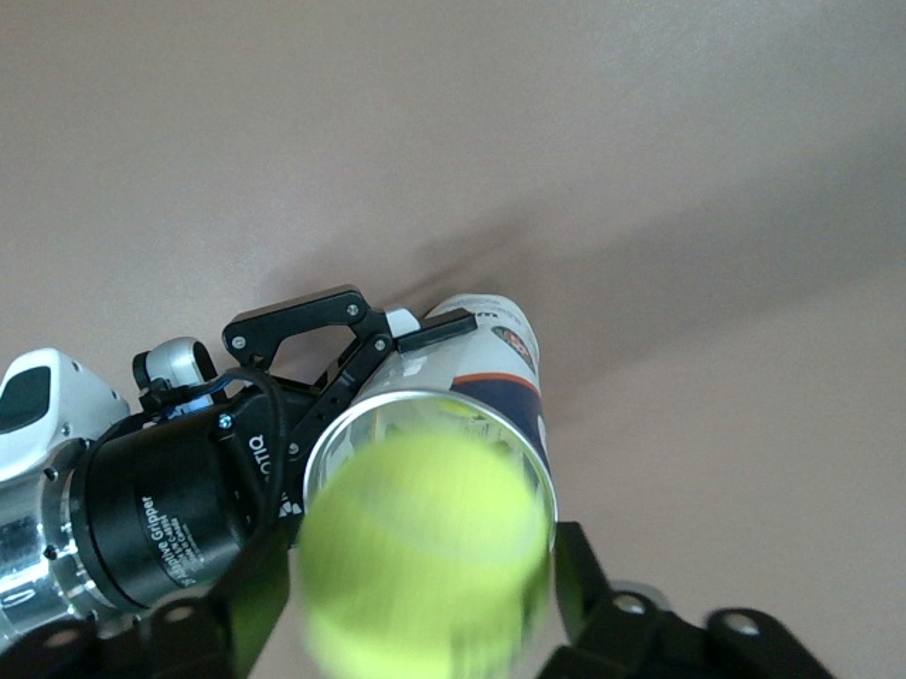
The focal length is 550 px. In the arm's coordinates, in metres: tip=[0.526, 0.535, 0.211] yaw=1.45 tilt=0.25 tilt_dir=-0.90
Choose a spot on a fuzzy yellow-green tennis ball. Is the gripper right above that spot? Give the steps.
Fuzzy yellow-green tennis ball: pixel (426, 549)
Where the gripper would land: (420, 540)
Offset right in the image ~ 0.008 m
Offset up in the image ~ 0.016 m
Image right, in the arm's axes = (cos(yaw), sin(yaw)) = (cos(1.45), sin(1.45)) = (0.121, 0.993)
Image up, in the arm's axes = (-sin(yaw), cos(yaw)) = (-0.993, 0.121)
Move = offset right * image right + offset up * image up = 0.008 * (0.121, 0.993) + 0.016 * (-0.993, 0.121) = (-0.015, 0.010) m
Target = tip + move = (0.526, 0.535) + (-0.015, 0.010) = (0.511, 0.545) m
Distance to move = sqrt((-0.015)**2 + 0.010**2) = 0.018 m
Lined up (within 0.02 m)? 0.018 < 0.02, so yes
